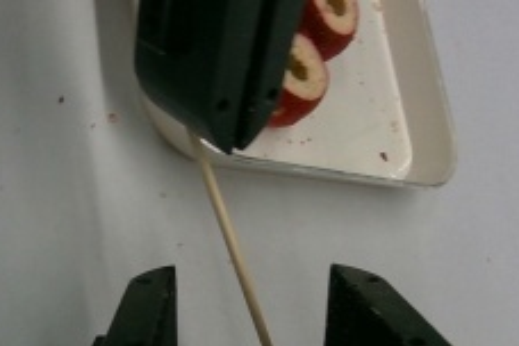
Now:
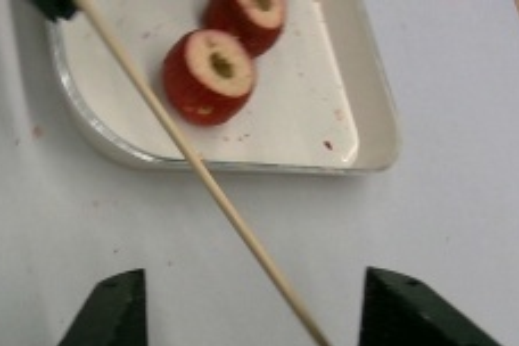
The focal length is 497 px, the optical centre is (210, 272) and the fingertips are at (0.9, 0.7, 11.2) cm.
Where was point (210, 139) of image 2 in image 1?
[275, 141]
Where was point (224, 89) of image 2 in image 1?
[298, 91]
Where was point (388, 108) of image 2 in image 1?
[447, 125]
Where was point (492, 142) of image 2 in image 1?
out of view
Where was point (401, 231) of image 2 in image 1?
[445, 248]
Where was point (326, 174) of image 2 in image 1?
[385, 185]
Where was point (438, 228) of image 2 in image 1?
[479, 249]
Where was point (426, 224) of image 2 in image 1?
[469, 243]
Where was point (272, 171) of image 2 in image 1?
[330, 178]
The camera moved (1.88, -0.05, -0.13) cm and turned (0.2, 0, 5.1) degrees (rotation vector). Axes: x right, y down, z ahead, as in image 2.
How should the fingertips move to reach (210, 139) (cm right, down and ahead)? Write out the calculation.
Match in image 1: (275, 141)
Lens distortion: small
Corrected for the turn = (275, 141) rotated by (-0.2, 0, -5.1) degrees = (263, 138)
Parallax in x = 263 - 210 = 53 px
Pixels from centre = 263 - 210 = 53 px
Depth = (focal length · move right - pixels from centre · move ahead) / parallax = (497 · 1.88 - 53 · (-0.13)) / 53 = (934.36 - (-6.89)) / 53 = 941.25 / 53 = 17.8 cm
Right of the camera = (x - centre x) · depth / focal length = (210 - 210) · 17.8 / 497 = 0.0 cm
Down from the camera = (y - centre y) · depth / focal length = (139 - 272) · 17.8 / 497 = -4.8 cm
Offset = (right, down, depth) - fingertips = (0.0, -4.8, 17.8) - (0.9, 0.7, 11.2) = (-0.9, -5.5, 6.6) cm
Is that point where the fingertips would close? no
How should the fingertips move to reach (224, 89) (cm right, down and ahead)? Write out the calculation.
Match in image 1: (298, 91)
Lens distortion: small
Corrected for the turn = (298, 91) rotated by (-0.2, 0, -5.1) degrees = (282, 86)
Parallax in x = 282 - 224 = 58 px
Pixels from centre = 282 - 210 = 72 px
Depth = (focal length · move right - pixels from centre · move ahead) / parallax = (497 · 1.88 - 72 · (-0.13)) / 58 = (934.36 - (-9.36)) / 58 = 943.72 / 58 = 16.3 cm
Right of the camera = (x - centre x) · depth / focal length = (224 - 210) · 16.3 / 497 = 0.5 cm
Down from the camera = (y - centre y) · depth / focal length = (89 - 272) · 16.3 / 497 = -6.0 cm
Offset = (right, down, depth) - fingertips = (0.5, -6.0, 16.3) - (0.9, 0.7, 11.2) = (-0.4, -6.7, 5.1) cm
Is that point where the fingertips would close? no
